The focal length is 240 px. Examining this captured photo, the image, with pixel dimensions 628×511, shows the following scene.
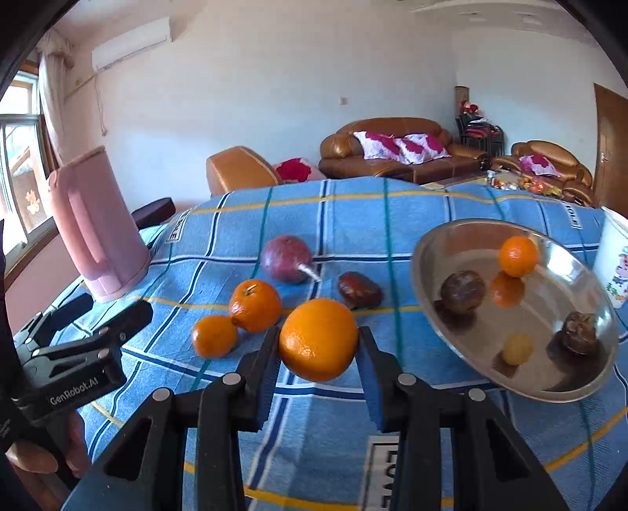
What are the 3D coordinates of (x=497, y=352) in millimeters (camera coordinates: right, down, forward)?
(142, 64, 142)

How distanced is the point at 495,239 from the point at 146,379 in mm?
398

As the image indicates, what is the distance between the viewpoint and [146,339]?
0.204m

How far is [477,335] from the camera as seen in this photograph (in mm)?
160

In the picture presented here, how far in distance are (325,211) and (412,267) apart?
0.472 feet

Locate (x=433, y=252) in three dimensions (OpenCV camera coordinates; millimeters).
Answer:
(115, -18, 218)

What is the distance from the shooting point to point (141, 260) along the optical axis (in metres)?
0.323

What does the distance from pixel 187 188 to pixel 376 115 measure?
2.358 meters

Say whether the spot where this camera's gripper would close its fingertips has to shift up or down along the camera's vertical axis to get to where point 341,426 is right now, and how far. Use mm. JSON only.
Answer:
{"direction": "down", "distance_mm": 59}

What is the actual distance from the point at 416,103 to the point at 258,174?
295.1 cm

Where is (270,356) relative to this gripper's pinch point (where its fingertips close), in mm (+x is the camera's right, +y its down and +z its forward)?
(-19, -3, -40)

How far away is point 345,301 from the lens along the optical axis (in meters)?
0.217

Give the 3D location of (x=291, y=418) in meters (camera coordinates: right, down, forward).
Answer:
(-0.016, 0.095, 0.134)

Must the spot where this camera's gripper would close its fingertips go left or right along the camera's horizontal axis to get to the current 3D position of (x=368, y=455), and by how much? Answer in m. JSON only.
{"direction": "right", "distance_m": 0.029}

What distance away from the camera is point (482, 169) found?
245.1 cm

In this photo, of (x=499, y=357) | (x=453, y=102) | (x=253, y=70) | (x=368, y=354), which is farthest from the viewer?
(x=453, y=102)

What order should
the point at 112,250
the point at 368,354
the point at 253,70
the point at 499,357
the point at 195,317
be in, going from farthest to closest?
the point at 253,70 > the point at 112,250 > the point at 195,317 > the point at 499,357 > the point at 368,354

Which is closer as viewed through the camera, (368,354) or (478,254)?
(368,354)

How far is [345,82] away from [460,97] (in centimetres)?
239.5

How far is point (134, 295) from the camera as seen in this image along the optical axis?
0.270 meters

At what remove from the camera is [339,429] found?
0.406ft

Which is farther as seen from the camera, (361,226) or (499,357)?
(361,226)

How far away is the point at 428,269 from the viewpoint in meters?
0.204

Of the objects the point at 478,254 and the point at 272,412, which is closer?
the point at 272,412

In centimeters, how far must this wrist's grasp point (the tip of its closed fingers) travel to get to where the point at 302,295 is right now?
10.9

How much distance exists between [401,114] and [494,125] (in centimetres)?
174.8

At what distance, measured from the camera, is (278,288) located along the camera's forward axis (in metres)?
0.249
